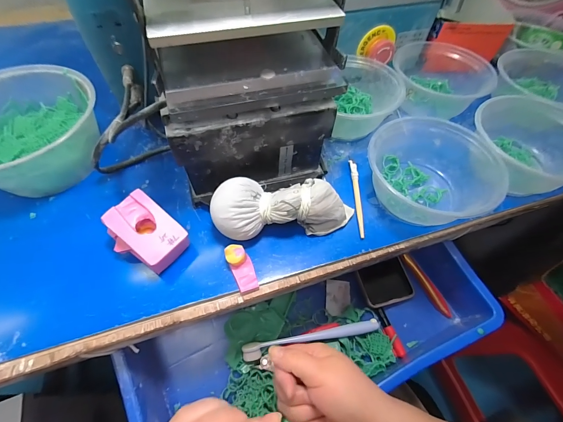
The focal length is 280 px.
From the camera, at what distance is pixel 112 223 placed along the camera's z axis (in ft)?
0.87

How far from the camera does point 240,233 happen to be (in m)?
0.27

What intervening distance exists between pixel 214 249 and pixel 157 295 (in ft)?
0.23

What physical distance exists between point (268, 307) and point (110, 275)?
0.20m

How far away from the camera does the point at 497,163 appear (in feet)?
0.95

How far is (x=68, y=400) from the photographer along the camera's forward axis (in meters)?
0.43

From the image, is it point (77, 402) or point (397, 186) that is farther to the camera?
point (77, 402)

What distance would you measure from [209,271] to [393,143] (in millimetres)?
263

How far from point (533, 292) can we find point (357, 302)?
1.121 ft

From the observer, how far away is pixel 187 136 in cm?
23.8

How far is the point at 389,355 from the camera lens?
1.204 feet

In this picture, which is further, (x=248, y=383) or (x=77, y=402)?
(x=77, y=402)

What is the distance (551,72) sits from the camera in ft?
1.32

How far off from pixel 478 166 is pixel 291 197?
21.5 centimetres

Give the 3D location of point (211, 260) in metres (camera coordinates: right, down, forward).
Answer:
(-0.073, 0.051, 0.289)

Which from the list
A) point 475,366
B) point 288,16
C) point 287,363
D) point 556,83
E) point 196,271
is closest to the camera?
point 288,16

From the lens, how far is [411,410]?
0.24 m

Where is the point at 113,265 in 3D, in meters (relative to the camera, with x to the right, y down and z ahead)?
(-0.171, 0.056, 0.282)

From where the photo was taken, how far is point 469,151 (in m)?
0.32

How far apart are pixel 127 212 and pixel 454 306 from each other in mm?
440

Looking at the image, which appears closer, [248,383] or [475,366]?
[248,383]

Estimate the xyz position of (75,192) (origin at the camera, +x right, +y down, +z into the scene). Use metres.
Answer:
(-0.245, -0.022, 0.330)

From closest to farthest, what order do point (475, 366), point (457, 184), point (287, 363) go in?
point (287, 363) < point (457, 184) < point (475, 366)
